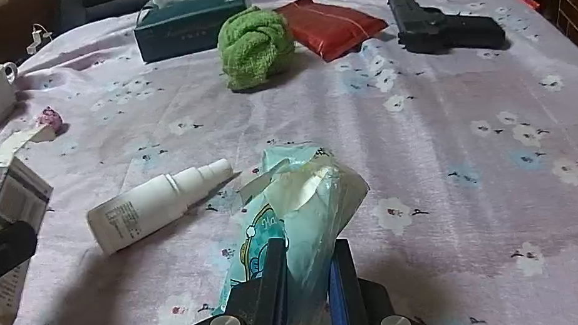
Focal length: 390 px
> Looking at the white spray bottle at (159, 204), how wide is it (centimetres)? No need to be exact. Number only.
3
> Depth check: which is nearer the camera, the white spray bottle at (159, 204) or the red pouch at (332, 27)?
white spray bottle
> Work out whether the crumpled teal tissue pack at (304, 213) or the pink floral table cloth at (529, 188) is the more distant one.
pink floral table cloth
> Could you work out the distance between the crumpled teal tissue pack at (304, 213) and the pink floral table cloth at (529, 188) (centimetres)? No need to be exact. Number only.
18
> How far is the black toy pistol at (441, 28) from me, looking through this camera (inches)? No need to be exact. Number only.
15
